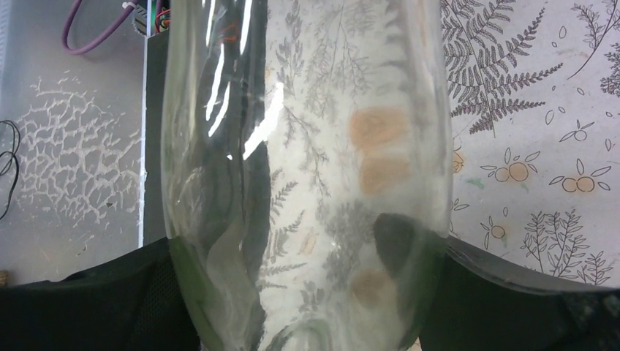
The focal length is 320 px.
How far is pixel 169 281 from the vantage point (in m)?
0.092

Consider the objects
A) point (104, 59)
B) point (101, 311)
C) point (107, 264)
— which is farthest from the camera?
point (104, 59)

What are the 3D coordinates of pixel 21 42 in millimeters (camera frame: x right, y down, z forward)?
(-479, -224, 515)

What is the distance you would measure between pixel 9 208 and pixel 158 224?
11.95 inches

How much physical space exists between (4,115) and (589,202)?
745 mm

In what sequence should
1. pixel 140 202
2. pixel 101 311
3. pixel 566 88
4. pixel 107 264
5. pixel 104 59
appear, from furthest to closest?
pixel 104 59, pixel 140 202, pixel 566 88, pixel 107 264, pixel 101 311

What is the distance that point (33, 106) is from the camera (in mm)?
472

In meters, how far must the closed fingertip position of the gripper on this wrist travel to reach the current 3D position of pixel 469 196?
0.134

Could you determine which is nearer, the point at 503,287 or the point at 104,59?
the point at 503,287

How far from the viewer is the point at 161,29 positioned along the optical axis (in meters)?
0.381

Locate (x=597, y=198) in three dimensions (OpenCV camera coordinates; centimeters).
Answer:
(17.7, 1.2, 19.4)

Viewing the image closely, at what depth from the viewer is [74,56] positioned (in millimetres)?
448

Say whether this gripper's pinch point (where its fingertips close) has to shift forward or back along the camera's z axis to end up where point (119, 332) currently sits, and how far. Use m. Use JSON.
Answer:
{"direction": "back", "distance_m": 0.082}

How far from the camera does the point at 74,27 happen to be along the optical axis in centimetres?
46.1

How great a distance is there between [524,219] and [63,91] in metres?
0.572

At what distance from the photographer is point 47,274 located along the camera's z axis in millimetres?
400

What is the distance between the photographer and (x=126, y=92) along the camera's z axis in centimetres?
38.8

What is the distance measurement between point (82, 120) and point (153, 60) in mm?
140

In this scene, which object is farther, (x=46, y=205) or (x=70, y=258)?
(x=46, y=205)

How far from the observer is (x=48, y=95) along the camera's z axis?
46.1cm

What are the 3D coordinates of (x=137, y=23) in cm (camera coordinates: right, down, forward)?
(-22.5, -19.9, 40.0)

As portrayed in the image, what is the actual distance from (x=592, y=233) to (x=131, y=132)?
43.8cm

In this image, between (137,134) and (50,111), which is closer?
(137,134)

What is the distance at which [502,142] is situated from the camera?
0.720 feet

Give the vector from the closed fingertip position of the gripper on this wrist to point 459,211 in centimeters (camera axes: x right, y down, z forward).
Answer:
(10.5, 0.5, 7.5)

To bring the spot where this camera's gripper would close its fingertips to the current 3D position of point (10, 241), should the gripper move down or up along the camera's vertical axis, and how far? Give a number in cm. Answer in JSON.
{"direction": "down", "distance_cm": 7.0}

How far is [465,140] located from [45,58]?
0.598 metres
